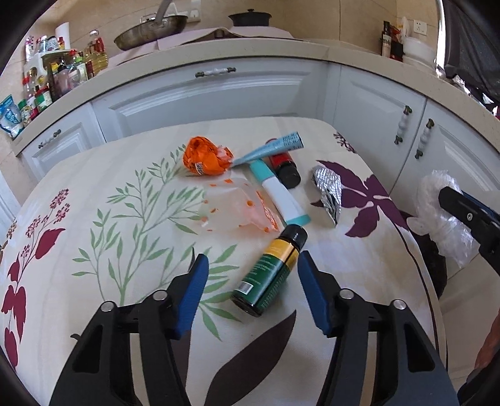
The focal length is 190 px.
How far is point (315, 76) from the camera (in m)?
0.54
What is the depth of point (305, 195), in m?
0.19
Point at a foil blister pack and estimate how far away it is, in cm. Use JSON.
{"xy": [328, 187], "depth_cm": 17.0}
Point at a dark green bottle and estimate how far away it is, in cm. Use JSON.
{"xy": [268, 271], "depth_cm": 11.1}
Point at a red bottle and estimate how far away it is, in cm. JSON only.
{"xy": [284, 165], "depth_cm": 19.3}
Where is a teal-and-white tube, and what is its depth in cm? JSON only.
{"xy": [281, 200], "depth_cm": 17.4}
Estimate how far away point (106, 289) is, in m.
0.12
